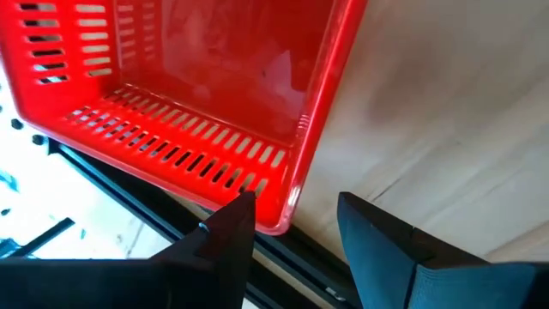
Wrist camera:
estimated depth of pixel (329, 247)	0.179 metres
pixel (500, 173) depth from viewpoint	0.125 metres
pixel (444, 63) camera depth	0.113 metres
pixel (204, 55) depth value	0.148 metres
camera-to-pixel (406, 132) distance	0.131 metres
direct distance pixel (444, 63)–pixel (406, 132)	0.033 metres
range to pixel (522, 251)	0.138 metres
